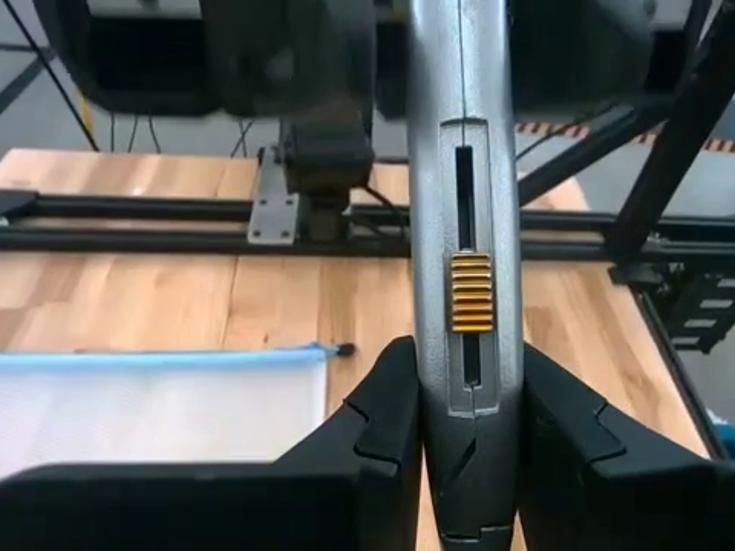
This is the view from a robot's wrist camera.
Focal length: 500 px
**Which is nearer in depth, pixel <150, 406> or pixel <454, 389>? Tell me briefly.**
Pixel <454, 389>, I think.

**which one is more distant pixel <101, 241> or pixel <692, 83>
Answer in a sentence.**
Pixel <101, 241>, it's more distant.

**Where along the depth axis is pixel <597, 443>, counting from the camera? No need to be exact. Tell me briefly.**
6 centimeters.

**From the viewpoint of this shot, is pixel <130, 314> under 110 centimeters away?**
Yes

**How far back from the lens is pixel <316, 260>? No need to be exact. Tell me briefly.**
58 centimeters or so.

**Give me the direct distance from pixel <150, 406> to pixel <101, 241>. No need to be exact. Tell me briefly.**
Estimated: 22 centimeters.

